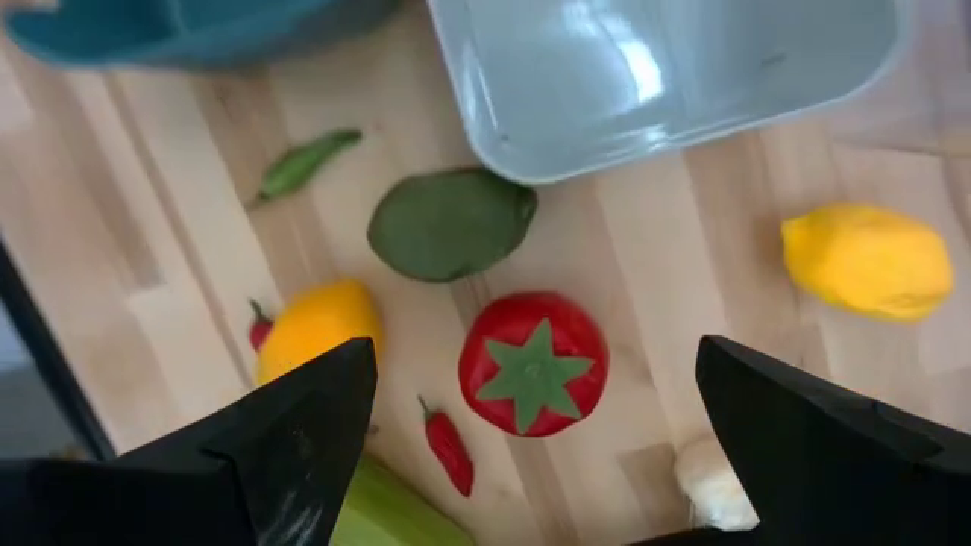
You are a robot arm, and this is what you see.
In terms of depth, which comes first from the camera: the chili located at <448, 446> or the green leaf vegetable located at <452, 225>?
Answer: I'd say the green leaf vegetable.
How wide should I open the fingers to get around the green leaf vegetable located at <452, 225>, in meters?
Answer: The green leaf vegetable located at <452, 225>: about 0.045 m.
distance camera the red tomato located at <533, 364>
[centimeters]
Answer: It's roughly 20.1 cm from the lens.
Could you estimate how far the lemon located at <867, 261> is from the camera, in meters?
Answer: The depth is 0.202 m.
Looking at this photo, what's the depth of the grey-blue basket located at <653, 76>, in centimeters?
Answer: It's 22.4 cm away.
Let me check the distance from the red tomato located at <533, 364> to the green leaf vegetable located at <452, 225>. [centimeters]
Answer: It comes to 6.6 cm.
